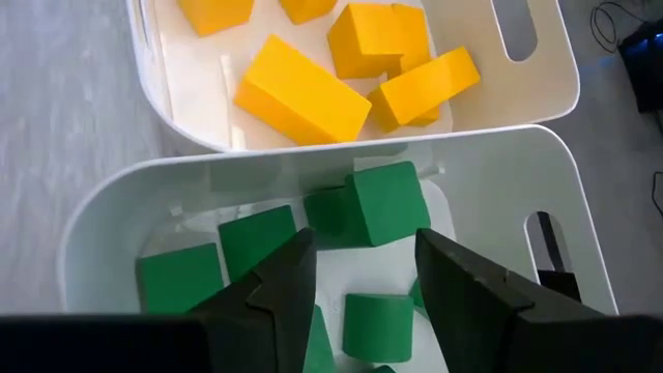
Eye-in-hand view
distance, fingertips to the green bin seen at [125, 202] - 74 millimeters
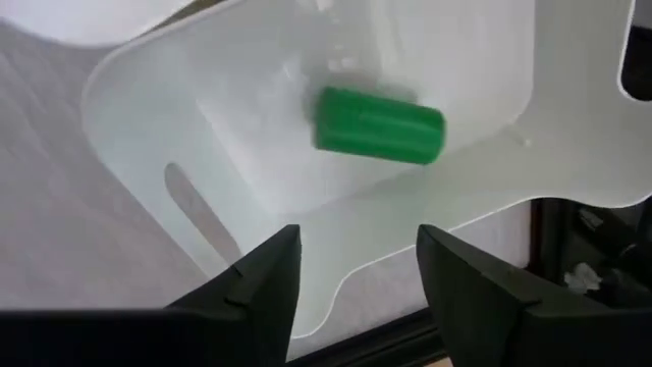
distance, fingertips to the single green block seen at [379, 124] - 75 millimeters
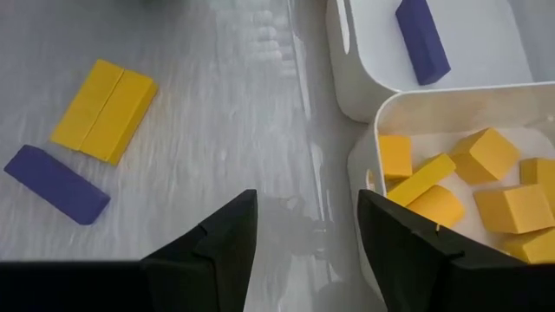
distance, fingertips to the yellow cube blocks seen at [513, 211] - 181 millimeters
